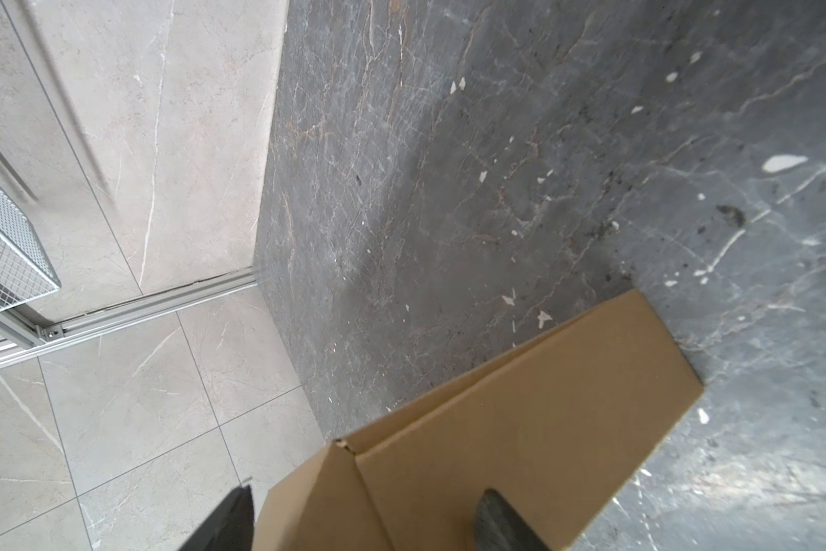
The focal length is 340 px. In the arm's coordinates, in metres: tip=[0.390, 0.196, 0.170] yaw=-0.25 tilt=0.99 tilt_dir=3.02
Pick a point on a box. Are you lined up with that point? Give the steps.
Box: pixel (506, 442)
Where the gripper would land, going straight down: (369, 504)
Error right in the image: about 0.007 m
Error up in the image: about -0.003 m
Image right, in the arm's axes = (cos(yaw), sin(yaw)) = (cos(-0.25), sin(-0.25)) = (0.969, -0.247)
Image up, in the arm's axes = (-sin(yaw), cos(yaw)) = (0.247, 0.969)
Move = error right * image right + error up * image up = 0.007 * (0.969, -0.247) + (-0.003) * (0.247, 0.969) = (0.006, -0.005) m
New position = tip + move = (0.390, 0.196) + (0.006, -0.005) = (0.396, 0.191) m
Distance to move = sqrt(0.006^2 + (-0.005)^2) = 0.008 m
Lined up (within 0.02 m)? 0.008 < 0.02, so yes
